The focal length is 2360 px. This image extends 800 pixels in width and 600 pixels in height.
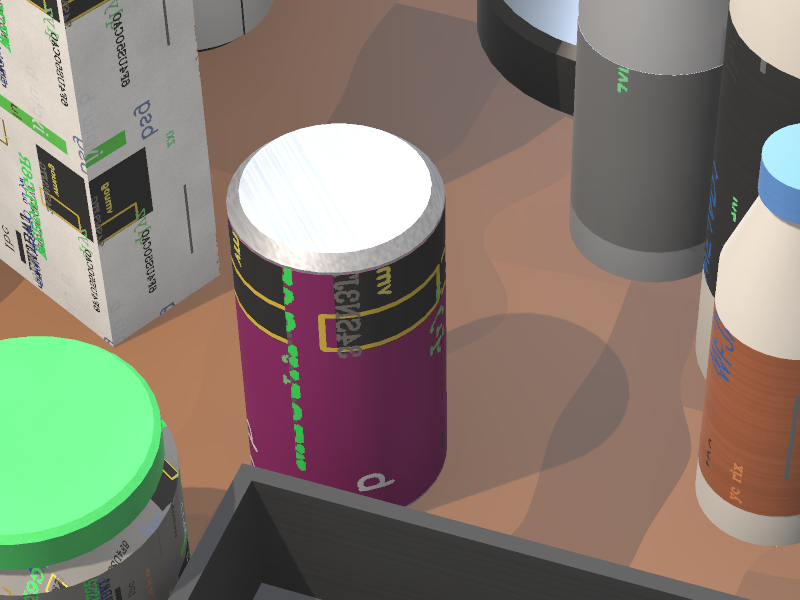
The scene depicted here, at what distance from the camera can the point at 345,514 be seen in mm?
713

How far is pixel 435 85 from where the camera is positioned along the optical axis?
3.053ft

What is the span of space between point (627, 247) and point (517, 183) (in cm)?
6.6

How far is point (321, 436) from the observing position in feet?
2.42

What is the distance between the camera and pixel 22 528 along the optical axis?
651 mm

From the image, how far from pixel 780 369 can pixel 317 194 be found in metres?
0.15

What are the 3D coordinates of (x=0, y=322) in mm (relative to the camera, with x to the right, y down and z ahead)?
(-143, 8, 842)

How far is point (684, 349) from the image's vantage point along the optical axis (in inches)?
32.52

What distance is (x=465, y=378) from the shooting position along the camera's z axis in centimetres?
81.8

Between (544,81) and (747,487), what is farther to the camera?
(544,81)

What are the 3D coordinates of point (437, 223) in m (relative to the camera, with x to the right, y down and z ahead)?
(0.011, -0.023, 0.702)

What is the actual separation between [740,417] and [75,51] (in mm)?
237

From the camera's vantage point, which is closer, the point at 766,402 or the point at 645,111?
the point at 766,402

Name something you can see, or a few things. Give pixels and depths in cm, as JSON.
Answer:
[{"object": "can", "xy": [342, 309], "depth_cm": 69.8}]

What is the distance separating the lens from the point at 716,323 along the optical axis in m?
0.72

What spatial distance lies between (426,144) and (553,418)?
0.15m

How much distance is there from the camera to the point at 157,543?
0.68 meters

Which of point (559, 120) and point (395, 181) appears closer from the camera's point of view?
point (395, 181)
